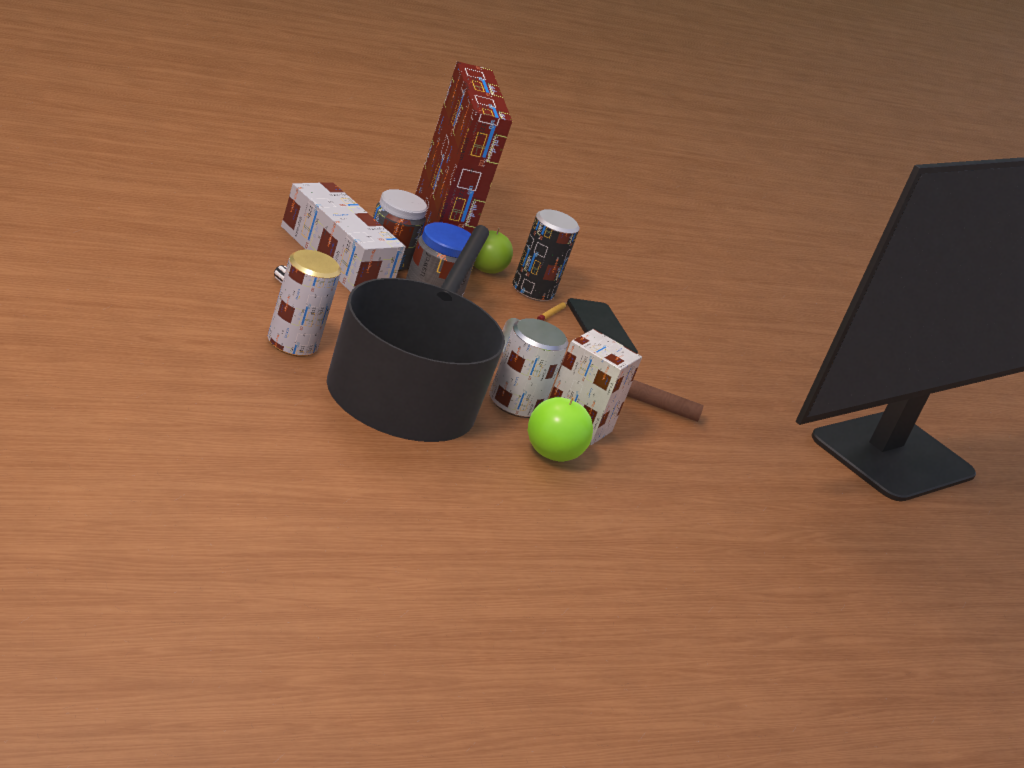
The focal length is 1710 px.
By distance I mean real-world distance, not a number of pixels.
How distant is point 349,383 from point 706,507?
0.476 meters

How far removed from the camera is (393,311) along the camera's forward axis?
219.2 centimetres

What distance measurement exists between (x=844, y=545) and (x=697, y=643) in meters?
0.370

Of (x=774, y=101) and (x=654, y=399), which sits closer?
(x=654, y=399)

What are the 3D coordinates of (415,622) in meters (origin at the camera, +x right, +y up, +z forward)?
(-0.100, -0.246, 1.769)

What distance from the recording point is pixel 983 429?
261.8 centimetres

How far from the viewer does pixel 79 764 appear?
4.778 feet

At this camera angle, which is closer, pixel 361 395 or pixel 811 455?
pixel 361 395

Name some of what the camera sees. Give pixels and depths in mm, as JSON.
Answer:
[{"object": "can", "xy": [545, 255], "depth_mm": 2472}, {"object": "pot", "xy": [423, 329], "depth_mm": 2211}]

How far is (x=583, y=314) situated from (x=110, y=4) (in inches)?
43.31

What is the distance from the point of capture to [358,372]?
6.729 feet

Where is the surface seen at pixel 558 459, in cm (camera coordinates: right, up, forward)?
(5.7, -9.3, 211.4)

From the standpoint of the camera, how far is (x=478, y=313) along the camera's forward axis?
217.2cm

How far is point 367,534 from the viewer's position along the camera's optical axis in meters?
1.876

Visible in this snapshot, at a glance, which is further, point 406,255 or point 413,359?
point 406,255

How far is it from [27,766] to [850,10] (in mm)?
3779

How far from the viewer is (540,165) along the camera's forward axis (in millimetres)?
2981

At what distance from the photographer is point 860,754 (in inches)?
71.42
